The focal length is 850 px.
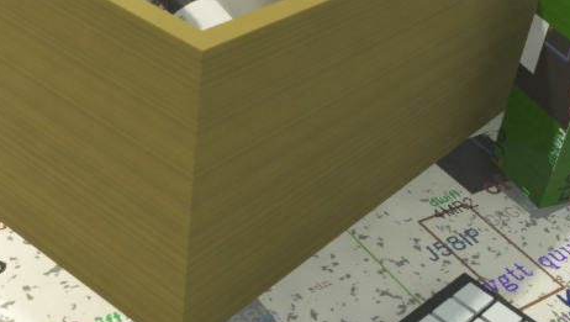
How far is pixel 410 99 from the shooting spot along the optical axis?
1.643 ft

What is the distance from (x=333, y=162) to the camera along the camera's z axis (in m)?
0.46

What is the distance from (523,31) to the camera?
608 mm

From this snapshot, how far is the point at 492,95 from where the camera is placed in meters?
0.62

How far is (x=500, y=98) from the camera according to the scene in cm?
63.5

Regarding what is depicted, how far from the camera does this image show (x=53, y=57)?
39.2cm

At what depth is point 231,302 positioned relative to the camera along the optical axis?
441mm

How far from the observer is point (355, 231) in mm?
516

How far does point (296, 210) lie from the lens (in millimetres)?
450
